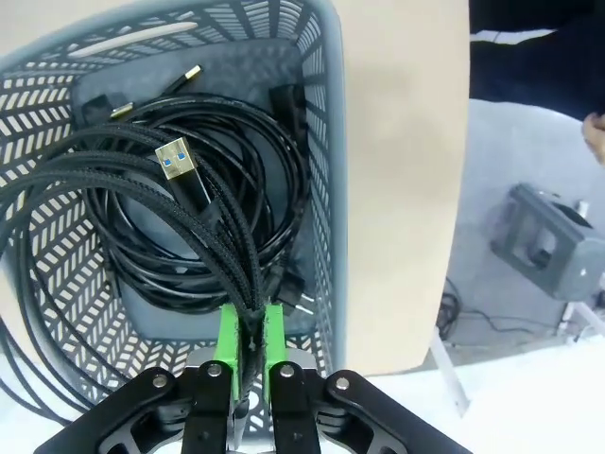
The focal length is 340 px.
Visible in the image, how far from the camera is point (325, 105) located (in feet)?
0.49

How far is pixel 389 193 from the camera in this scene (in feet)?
0.96

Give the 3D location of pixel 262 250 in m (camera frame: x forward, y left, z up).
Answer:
(0.266, 0.031, -0.011)

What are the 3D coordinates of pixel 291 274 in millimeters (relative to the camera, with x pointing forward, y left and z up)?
(303, 10, -34)

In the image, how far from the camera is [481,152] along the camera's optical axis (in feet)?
3.73

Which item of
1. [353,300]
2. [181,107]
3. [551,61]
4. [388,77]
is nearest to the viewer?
[181,107]

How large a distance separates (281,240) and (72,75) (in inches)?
8.80

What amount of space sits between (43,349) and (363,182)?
0.29m

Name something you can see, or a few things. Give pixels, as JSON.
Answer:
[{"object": "basket", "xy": [321, 142]}]

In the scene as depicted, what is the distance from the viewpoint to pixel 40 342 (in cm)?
19.5

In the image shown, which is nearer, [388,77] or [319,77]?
[319,77]

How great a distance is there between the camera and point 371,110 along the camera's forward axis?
26.0cm

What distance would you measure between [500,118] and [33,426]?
5.420 ft

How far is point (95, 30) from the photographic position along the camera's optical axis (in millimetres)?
120

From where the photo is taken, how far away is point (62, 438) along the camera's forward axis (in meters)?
0.06

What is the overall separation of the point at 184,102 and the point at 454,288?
142.1cm

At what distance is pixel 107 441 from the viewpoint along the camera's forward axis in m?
0.07

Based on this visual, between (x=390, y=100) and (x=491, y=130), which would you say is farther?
(x=491, y=130)
